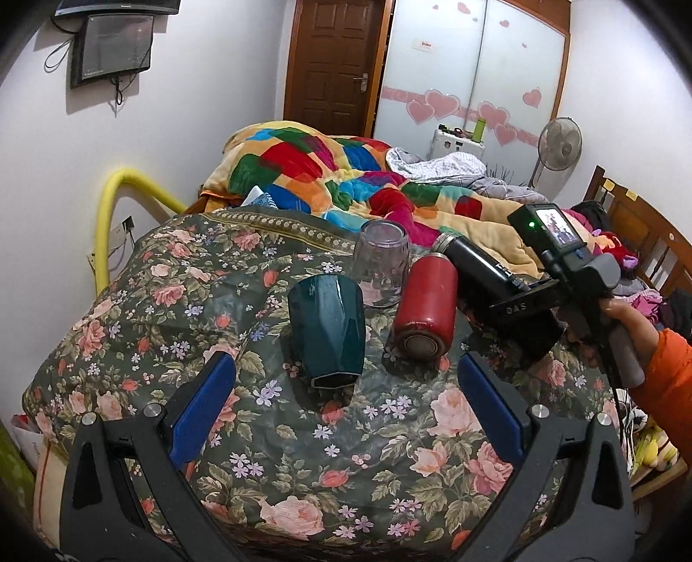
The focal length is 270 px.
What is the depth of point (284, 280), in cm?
32.9
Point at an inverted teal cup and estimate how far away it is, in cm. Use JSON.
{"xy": [326, 328], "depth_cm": 20.9}
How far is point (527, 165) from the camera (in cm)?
172.5
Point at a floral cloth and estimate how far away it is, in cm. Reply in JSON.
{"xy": [302, 475], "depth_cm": 16.4}
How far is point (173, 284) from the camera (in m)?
0.329
